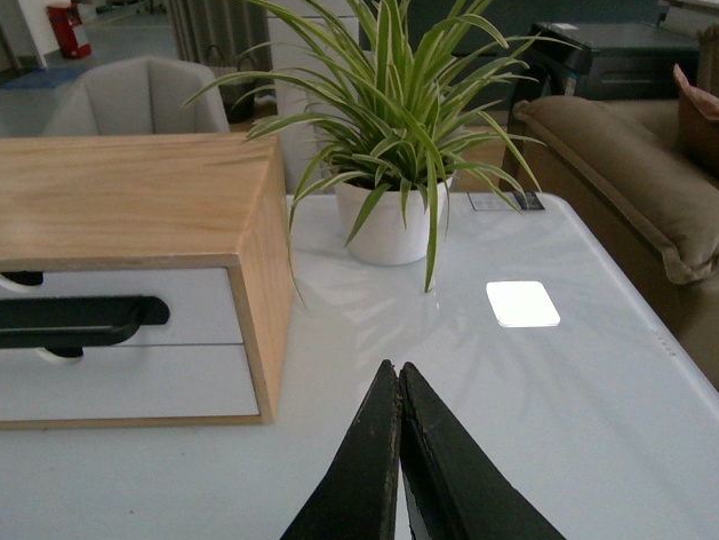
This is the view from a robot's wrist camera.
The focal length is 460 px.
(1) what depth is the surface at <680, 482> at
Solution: ~41.5 centimetres.
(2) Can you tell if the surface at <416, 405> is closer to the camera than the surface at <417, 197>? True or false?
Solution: True.
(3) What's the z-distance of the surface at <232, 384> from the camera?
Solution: ~41.8 centimetres.
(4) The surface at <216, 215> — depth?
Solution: ~38.1 centimetres.
